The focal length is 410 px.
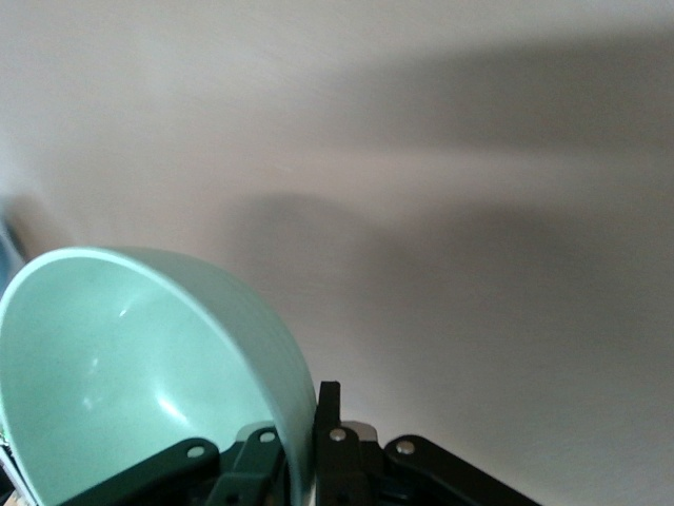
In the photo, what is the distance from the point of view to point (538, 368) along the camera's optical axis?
161 millimetres

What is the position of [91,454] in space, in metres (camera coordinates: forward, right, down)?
(0.166, -0.102, 0.082)

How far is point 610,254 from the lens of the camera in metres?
0.13

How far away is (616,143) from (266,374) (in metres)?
0.12

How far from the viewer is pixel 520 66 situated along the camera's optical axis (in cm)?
12.5

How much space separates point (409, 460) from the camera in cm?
10.4

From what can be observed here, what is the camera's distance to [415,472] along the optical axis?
100 mm

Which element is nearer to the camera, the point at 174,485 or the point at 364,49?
the point at 174,485

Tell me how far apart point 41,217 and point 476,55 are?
456 millimetres

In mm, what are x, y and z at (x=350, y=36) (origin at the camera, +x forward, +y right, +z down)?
(154, 4, -83)

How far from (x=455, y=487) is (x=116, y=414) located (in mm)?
147

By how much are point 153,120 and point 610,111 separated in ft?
0.77

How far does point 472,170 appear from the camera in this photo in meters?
0.15

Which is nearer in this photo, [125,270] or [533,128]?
[533,128]

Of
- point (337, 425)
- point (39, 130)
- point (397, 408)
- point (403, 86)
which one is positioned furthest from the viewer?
point (39, 130)

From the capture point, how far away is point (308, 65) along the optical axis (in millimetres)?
169

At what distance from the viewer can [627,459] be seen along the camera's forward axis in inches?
6.08
